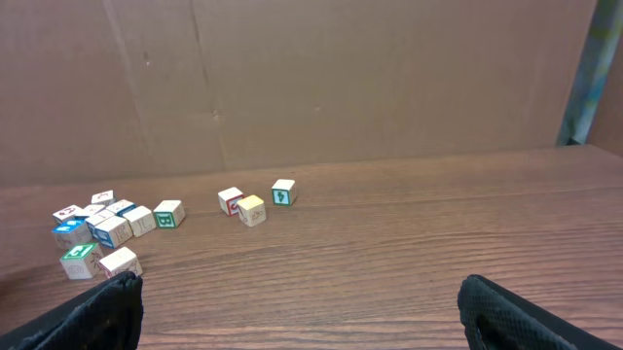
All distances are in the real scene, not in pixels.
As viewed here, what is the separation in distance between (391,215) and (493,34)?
364 mm

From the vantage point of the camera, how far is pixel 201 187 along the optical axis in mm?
588

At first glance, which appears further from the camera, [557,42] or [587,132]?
[587,132]

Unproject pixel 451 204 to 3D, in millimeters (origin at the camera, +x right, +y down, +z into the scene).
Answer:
(210, 46, 465)

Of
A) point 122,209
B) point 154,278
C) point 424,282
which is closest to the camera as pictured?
point 424,282

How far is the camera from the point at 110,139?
61.5cm

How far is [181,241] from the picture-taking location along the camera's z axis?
43.5cm

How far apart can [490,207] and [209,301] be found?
0.39 metres

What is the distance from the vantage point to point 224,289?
1.145 feet

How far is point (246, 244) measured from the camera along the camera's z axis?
41.9 cm

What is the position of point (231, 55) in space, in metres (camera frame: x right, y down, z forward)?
(-0.135, -0.205, 0.547)

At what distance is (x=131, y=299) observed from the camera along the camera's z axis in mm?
90

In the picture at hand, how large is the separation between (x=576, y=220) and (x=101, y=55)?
2.528 ft

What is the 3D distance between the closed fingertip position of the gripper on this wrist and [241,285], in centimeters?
28.2

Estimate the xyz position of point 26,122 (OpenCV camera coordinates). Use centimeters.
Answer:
(-54.3, -10.0, 60.2)

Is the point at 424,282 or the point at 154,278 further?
the point at 154,278

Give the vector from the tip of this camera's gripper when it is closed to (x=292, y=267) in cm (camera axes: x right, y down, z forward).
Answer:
(-1.9, 7.6, 27.6)

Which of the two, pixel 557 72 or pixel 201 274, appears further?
pixel 557 72

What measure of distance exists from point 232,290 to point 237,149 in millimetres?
335

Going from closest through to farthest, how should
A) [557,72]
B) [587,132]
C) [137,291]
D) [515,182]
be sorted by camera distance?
1. [137,291]
2. [515,182]
3. [557,72]
4. [587,132]

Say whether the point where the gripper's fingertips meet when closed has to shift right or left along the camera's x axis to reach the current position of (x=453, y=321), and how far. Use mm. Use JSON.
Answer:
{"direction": "right", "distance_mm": 133}

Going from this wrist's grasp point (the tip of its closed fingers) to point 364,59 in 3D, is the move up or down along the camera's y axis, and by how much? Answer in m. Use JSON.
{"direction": "up", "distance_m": 0.234}

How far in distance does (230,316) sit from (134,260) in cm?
14.2

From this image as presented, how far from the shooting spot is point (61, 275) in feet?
1.28

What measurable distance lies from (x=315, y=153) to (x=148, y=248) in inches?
13.38

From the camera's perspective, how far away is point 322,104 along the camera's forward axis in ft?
1.92

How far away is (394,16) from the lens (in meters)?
0.52
